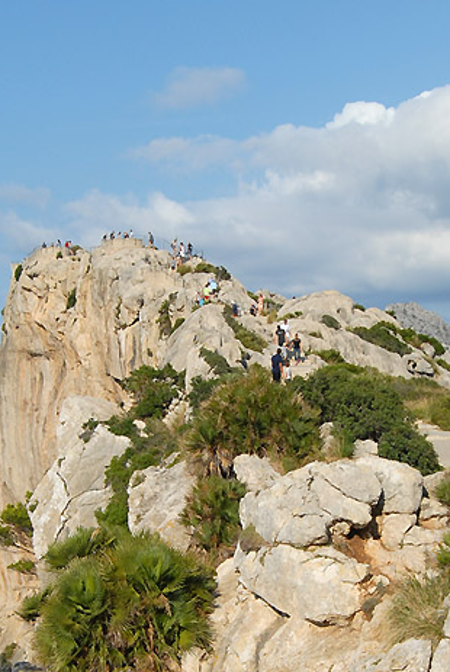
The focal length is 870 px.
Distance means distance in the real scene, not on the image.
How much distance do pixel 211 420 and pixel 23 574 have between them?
59.6ft

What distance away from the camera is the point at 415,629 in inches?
412

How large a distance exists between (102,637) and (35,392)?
2597 cm

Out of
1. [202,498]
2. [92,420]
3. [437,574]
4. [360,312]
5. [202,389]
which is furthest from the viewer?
[360,312]

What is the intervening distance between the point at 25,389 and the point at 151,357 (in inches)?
442

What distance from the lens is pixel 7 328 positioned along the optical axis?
38.8m

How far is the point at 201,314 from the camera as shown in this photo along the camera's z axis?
1054 inches

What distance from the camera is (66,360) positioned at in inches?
1406

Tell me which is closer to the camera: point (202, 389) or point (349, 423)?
point (349, 423)

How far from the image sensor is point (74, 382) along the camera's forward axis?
3491cm

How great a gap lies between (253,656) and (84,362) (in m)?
22.8

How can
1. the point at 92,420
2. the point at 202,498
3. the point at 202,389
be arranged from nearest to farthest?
1. the point at 202,498
2. the point at 202,389
3. the point at 92,420

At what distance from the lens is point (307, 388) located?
18185 millimetres

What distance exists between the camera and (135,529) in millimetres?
16327

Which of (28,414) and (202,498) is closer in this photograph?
(202,498)

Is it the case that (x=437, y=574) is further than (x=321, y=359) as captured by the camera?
No

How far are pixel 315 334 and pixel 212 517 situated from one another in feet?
51.8

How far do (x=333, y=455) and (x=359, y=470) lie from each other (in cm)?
183

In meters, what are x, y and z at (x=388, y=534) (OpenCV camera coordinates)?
(2.60, 3.17, 13.44)

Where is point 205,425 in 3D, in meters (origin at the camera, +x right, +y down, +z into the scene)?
(-0.37, 1.72, 16.25)

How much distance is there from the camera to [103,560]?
1352cm

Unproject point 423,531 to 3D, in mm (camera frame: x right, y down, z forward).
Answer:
(3136, 3098, 13350)

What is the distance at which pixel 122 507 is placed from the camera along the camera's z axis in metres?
18.1
